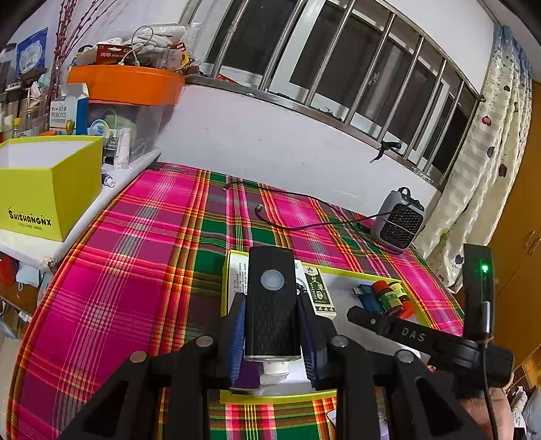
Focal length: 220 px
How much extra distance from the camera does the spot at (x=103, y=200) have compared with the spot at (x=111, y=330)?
The camera's distance to the spot at (x=103, y=200) is greater than its distance to the spot at (x=111, y=330) by 14.3 cm.
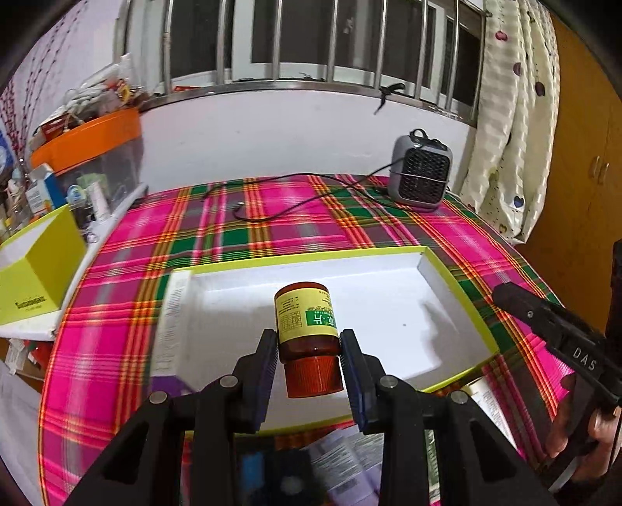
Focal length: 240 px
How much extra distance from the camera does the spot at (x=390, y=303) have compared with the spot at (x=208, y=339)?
The camera's distance to the spot at (x=390, y=303) is greater than its distance to the spot at (x=208, y=339) by 4.1 cm.
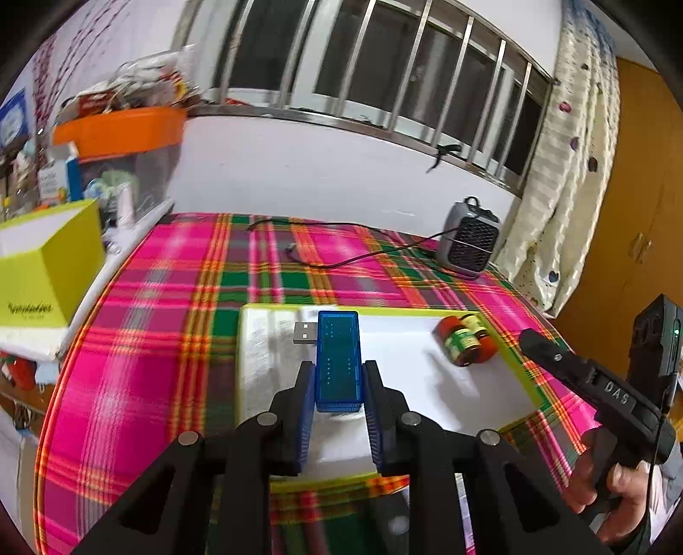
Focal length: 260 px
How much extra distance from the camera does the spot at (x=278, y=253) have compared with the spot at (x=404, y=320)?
The camera's distance to the spot at (x=278, y=253) is greater than its distance to the spot at (x=404, y=320) by 10.1 cm.
